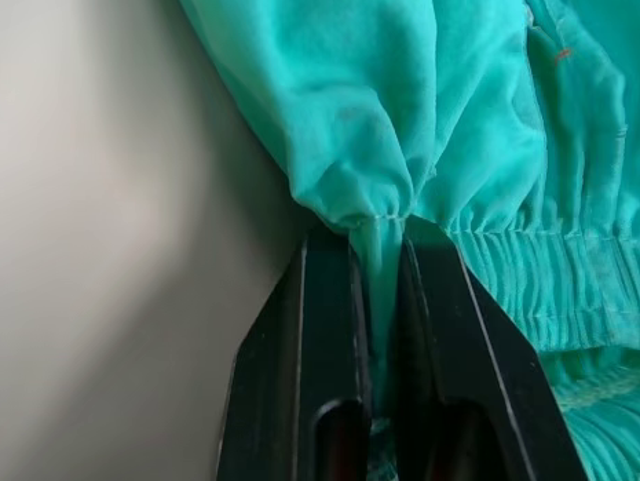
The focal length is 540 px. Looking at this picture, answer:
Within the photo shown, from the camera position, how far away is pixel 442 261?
7.1 cm

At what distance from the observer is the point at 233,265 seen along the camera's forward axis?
86 millimetres

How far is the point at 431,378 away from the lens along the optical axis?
0.202ft

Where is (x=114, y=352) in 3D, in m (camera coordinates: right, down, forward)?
(-0.028, 0.015, 0.074)

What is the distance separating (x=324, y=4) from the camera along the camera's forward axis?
8.0 cm

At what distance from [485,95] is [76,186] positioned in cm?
7.7

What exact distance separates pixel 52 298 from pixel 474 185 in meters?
0.071

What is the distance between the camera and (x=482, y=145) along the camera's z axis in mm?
101

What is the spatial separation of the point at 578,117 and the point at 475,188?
1.92 inches

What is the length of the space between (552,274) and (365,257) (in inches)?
2.22

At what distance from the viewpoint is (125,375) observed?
7.5 centimetres

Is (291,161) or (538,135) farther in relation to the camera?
(538,135)

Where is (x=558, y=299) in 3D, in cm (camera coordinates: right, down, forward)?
(4.9, 1.2, 11.0)

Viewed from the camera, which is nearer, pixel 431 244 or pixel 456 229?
pixel 431 244

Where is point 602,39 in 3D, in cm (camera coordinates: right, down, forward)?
(7.4, -5.3, 13.7)

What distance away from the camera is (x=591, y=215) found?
0.397 feet

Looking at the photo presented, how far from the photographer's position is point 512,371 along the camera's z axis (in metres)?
0.062

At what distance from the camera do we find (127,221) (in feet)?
0.255

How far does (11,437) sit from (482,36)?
0.100 metres

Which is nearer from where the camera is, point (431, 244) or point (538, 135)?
point (431, 244)

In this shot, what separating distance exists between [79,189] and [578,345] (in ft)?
0.318
